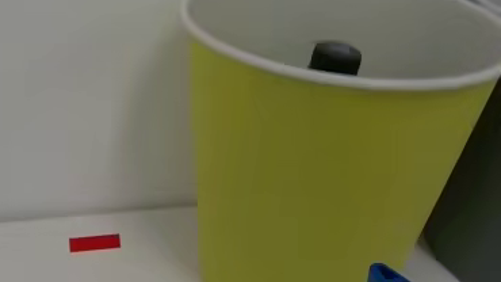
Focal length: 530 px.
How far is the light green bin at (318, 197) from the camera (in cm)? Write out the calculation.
Actual size ≈ 16.8 cm
Edge pixels: (195, 157), (458, 157)
Size in the image = 458 - 195 = 263 px
Depth = focal length · actual size / size in the image = 530 · 16.8 / 263 = 33.9 cm
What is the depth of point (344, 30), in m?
0.43
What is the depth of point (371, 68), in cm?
43.4
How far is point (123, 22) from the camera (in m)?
0.42
